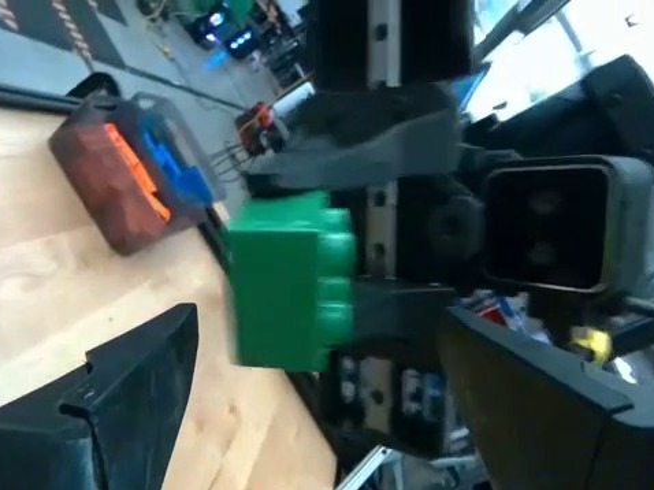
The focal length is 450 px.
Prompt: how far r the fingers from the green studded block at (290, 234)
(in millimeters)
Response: 28 millimeters

